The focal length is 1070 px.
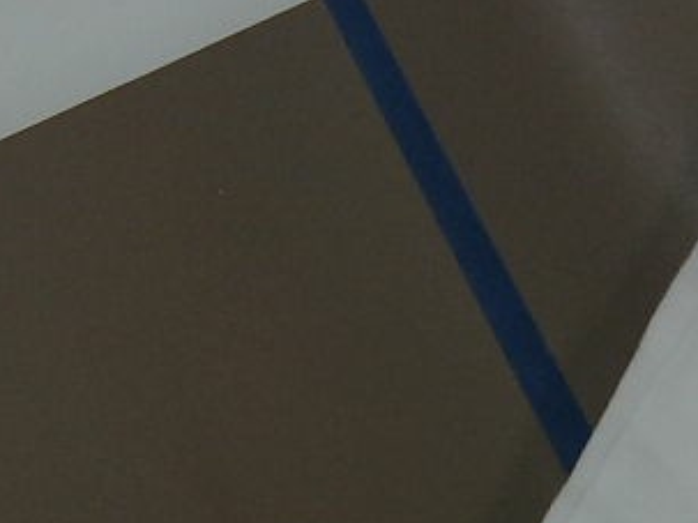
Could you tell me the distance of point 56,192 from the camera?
314mm

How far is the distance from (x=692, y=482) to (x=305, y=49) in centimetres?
16.2

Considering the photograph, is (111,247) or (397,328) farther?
(111,247)

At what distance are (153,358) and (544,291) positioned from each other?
4.13 inches

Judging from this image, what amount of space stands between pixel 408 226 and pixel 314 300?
0.106ft

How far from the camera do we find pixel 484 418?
26.6cm

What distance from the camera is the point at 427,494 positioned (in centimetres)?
26.0

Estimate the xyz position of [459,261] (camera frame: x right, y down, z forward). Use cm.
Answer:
(2.9, 0.0, 28.5)

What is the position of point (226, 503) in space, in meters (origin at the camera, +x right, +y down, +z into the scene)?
(-0.031, 0.061, 0.267)

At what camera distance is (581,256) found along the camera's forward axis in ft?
0.918

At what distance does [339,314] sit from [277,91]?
7.3cm

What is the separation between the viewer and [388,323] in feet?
0.921

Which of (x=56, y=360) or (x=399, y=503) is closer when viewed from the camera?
(x=399, y=503)

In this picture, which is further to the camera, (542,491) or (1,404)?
(1,404)

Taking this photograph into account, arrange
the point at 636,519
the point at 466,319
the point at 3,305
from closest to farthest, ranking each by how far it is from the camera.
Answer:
the point at 636,519
the point at 466,319
the point at 3,305

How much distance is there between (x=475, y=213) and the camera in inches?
11.42

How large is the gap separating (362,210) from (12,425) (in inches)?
4.43

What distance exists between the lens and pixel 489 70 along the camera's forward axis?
0.308 metres

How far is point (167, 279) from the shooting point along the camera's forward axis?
0.973 ft

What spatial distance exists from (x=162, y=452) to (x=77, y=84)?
8.23 inches

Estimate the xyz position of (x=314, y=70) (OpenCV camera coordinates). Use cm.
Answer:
(-1.0, -5.5, 31.7)

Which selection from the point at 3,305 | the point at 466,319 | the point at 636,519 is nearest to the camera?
the point at 636,519

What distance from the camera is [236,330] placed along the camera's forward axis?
287 millimetres
